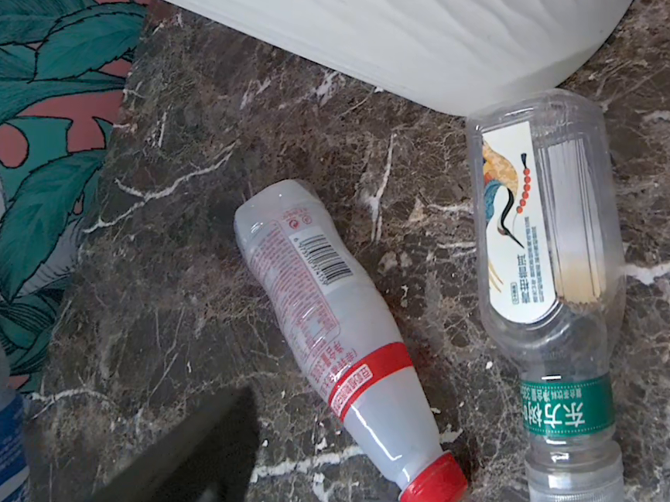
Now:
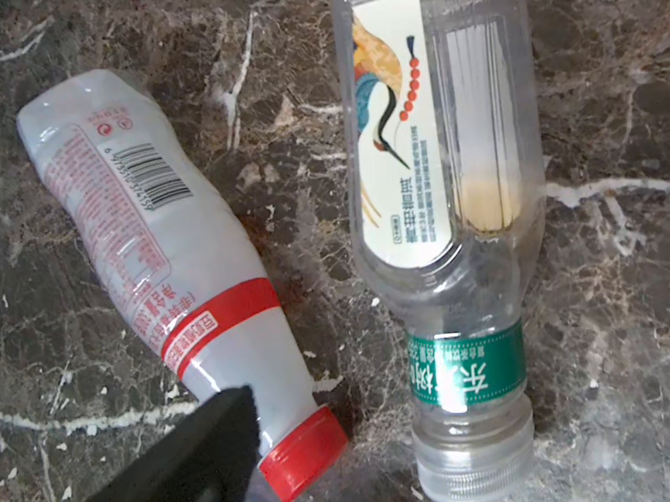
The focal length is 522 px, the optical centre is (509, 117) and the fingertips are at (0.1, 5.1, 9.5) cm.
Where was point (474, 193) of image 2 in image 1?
[570, 271]
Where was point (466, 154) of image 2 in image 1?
[562, 240]
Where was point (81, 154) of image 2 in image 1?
[278, 242]
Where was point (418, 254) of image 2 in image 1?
[530, 312]
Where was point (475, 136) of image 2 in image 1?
[570, 225]
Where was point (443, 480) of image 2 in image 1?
[550, 500]
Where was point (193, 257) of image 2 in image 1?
[354, 321]
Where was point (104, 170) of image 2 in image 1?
[293, 254]
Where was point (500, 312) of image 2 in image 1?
[592, 369]
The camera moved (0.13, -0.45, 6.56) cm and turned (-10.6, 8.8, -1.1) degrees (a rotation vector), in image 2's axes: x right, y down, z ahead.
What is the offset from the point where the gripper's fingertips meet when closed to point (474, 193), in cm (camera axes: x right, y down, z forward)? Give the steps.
Match in image 1: (570, 271)
Lens distortion: small, but non-square pixels can throw off triangulation
Depth by eye ≈ 15.4 cm
Right of the camera = (x - centre x) × depth / focal length = (474 - 509) × 15.4 / 522 = -1.0 cm
Down from the camera = (y - centre y) × depth / focal length = (193 - 117) × 15.4 / 522 = 2.2 cm
From the fingertips = (right, down, depth) - fingertips = (-1.0, 2.2, 15.4) - (0.1, 5.1, 9.5) = (-1.1, -2.9, 5.9) cm
If I closed now, would that point be between the fingertips? no
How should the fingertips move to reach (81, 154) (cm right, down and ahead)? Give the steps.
Match in image 1: (278, 242)
Lens distortion: small
Corrected for the turn = (278, 242) rotated by (10.6, -8.8, 1.1) degrees = (181, 144)
Disparity in x = 181 - 81 = 100 px
Pixels from centre = 181 - 509 = -328 px
Depth = (focal length × move right - pixels from centre × move ahead) / disparity = (522 × 0.13 - (-328) × 6.56) / 100 = (67.86 - (-2151.68)) / 100 = 2219.54 / 100 = 22.2 cm
Right of the camera = (x - centre x) × depth / focal length = (81 - 509) × 22.2 / 522 = -18.2 cm
Down from the camera = (y - centre y) × depth / focal length = (154 - 117) × 22.2 / 522 = 1.6 cm
From the fingertips = (right, down, depth) - fingertips = (-18.2, 1.6, 22.2) - (0.1, 5.1, 9.5) = (-18.3, -3.5, 12.7) cm
If I closed now, would that point be between the fingertips? no
